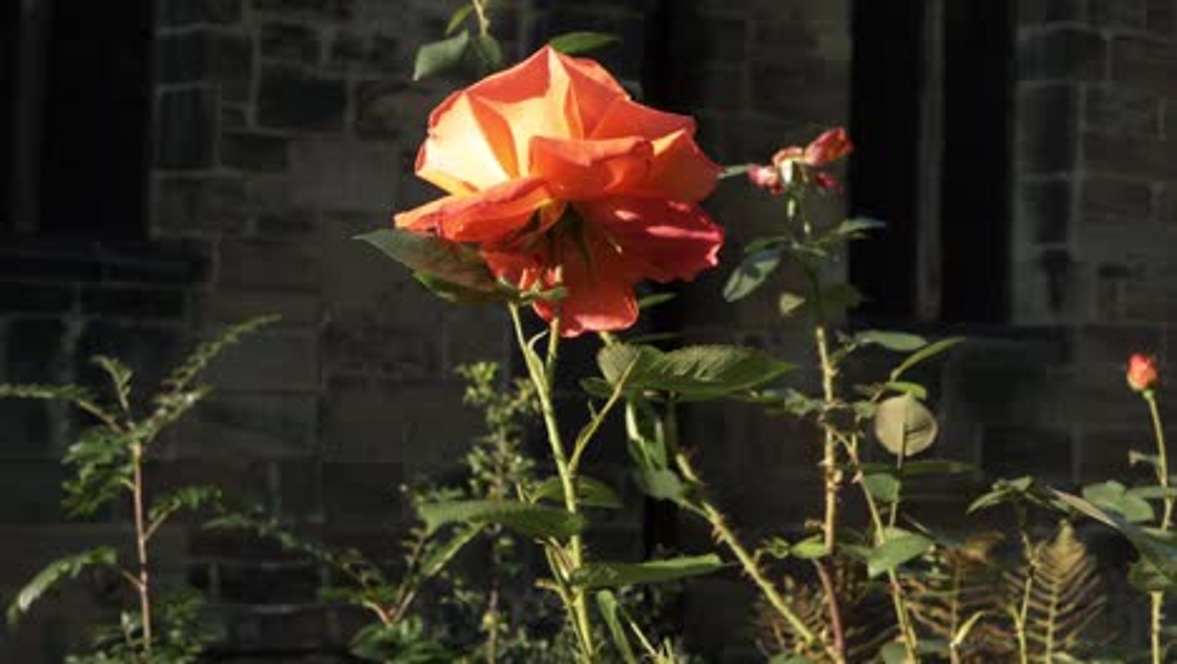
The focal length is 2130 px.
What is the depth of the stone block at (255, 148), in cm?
712.9
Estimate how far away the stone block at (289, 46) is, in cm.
719.5
